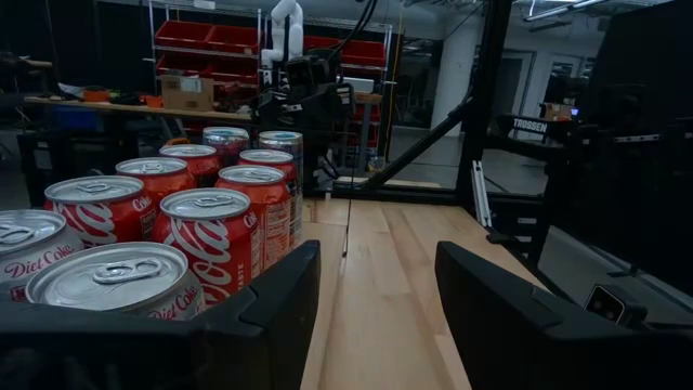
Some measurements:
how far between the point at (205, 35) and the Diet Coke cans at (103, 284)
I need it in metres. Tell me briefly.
Around 4.80 metres, point to point.
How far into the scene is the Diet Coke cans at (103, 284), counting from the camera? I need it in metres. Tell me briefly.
0.14 metres or so.
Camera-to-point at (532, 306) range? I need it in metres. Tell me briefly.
0.07 metres.
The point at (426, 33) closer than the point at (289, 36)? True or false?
false
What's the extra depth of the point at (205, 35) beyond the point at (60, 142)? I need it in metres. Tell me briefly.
1.63 metres, approximately.
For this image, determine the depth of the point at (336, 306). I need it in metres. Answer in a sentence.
The depth is 0.42 metres.
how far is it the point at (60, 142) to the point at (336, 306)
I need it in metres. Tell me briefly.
About 3.06 metres, straight-line.
